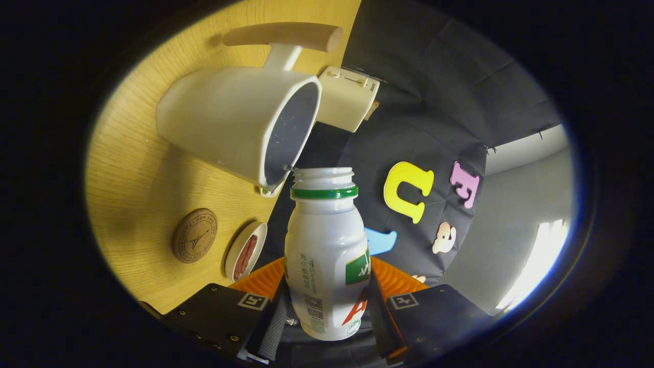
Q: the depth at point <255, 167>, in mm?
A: 67
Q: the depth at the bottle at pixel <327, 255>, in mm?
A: 85
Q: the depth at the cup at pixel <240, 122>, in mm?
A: 57
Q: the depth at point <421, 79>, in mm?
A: 688
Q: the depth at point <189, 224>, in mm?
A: 143
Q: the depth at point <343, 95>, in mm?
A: 359
